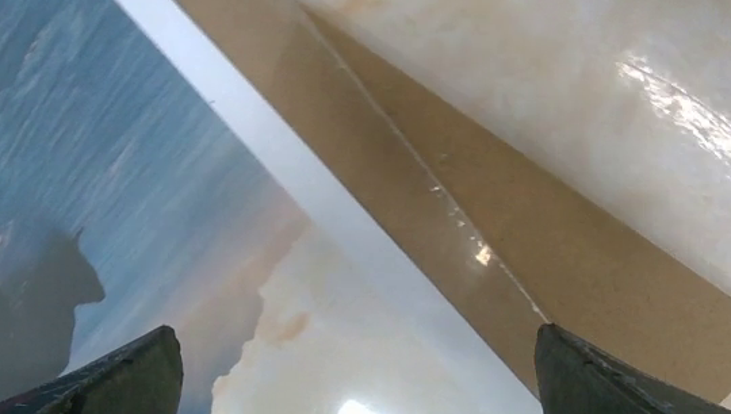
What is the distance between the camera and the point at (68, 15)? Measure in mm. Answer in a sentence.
The z-distance from the camera to the point at (68, 15) is 228 millimetres.
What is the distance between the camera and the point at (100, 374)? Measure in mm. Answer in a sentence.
The z-distance from the camera to the point at (100, 374) is 104 millimetres.
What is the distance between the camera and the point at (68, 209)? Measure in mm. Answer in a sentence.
The z-distance from the camera to the point at (68, 209) is 241 millimetres.
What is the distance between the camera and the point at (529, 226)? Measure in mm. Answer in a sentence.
The z-distance from the camera to the point at (529, 226) is 181 millimetres.
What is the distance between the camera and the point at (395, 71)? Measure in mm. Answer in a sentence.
The z-distance from the camera to the point at (395, 71) is 191 millimetres.
